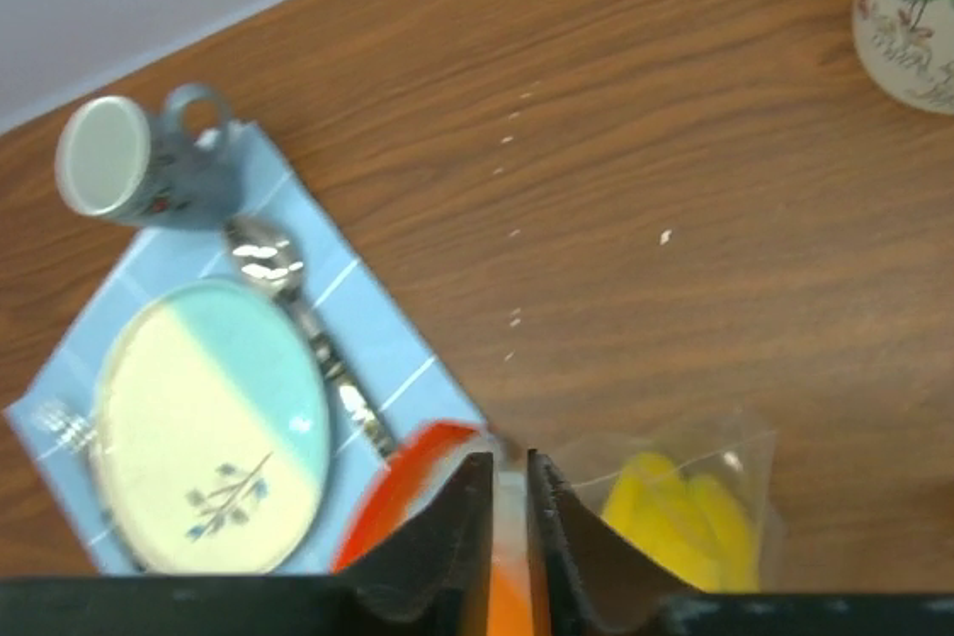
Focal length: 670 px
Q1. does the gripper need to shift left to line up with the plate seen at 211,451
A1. yep

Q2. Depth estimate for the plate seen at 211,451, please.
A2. 45.0 centimeters

